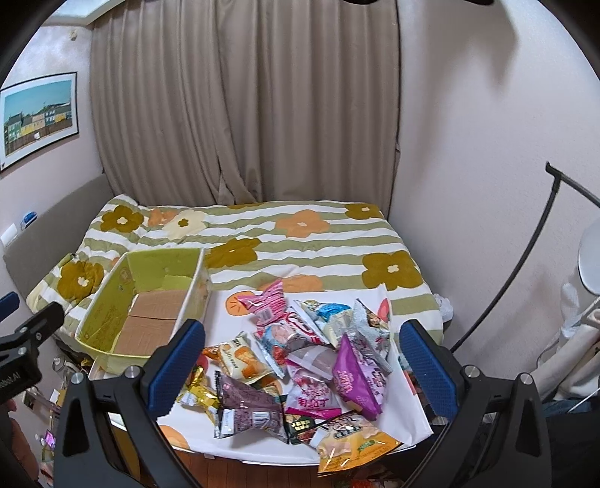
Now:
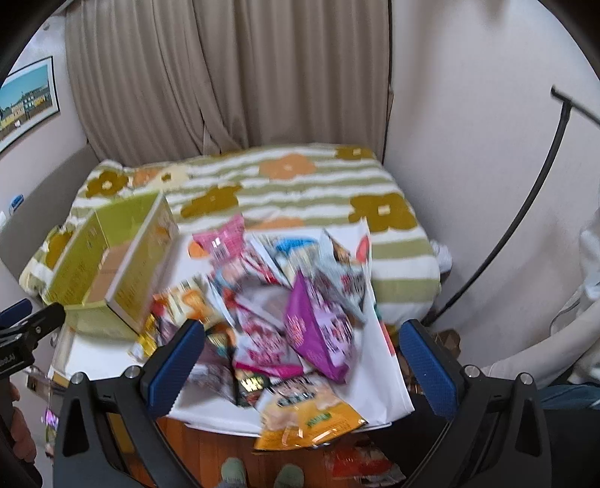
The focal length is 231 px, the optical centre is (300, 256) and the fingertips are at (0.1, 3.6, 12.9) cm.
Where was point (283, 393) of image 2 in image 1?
[336, 428]
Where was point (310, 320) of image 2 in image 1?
[357, 373]
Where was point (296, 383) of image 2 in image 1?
[344, 421]
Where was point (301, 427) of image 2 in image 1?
[353, 452]
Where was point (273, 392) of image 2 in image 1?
[327, 429]
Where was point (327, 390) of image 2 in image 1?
[368, 424]
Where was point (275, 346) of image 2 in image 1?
[322, 393]
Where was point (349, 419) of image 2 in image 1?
[388, 443]
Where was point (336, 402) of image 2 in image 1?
[376, 432]
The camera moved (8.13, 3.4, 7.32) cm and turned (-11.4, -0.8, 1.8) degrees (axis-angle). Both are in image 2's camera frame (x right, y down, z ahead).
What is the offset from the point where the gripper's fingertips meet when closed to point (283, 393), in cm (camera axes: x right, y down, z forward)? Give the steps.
Same point in image 1: (336, 428)
Lens distortion: too large to triangulate
Depth: about 22.3 cm
Right of the camera: about -1.9 cm
Down from the camera: about 15.2 cm
Offset = (right, down, depth) - fingertips = (-1.9, 15.2, 22.3) - (0.1, 3.6, 12.9) = (-2.0, 11.6, 9.4) cm
Between the fingers? no
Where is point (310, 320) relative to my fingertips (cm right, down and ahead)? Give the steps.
Same point in image 1: (357, 373)
Lens distortion: too large to triangulate
Depth: about 25.4 cm
Right of the camera: about 1.1 cm
Down from the camera: about 7.2 cm
Offset = (right, down, depth) - fingertips = (1.1, 7.2, 25.4) - (0.1, 3.6, 12.9) = (1.0, 3.6, 12.5) cm
Between the fingers? no
